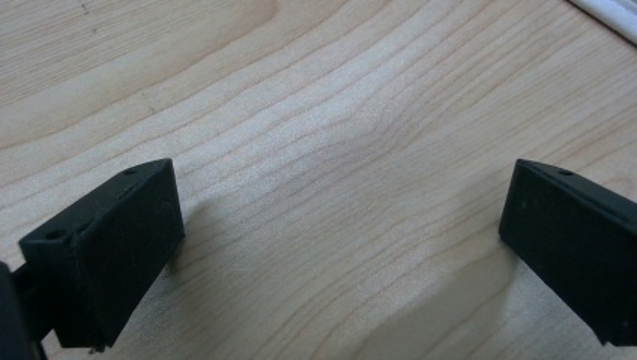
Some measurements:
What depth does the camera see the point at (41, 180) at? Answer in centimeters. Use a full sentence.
In this image, the depth of the point at (41, 180) is roughly 10.0 centimeters.
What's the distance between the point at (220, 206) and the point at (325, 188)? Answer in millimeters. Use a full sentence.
The point at (220, 206) and the point at (325, 188) are 32 millimeters apart.
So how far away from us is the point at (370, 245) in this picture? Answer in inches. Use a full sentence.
Relative to the camera, the point at (370, 245) sits at a depth of 3.7 inches.
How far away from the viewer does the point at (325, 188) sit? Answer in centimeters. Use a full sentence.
The range from the camera to the point at (325, 188) is 10.1 centimeters.
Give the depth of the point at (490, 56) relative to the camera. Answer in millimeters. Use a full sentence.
Seen from the camera, the point at (490, 56) lies at a depth of 122 millimeters.
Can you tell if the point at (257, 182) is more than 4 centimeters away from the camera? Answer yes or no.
Yes.
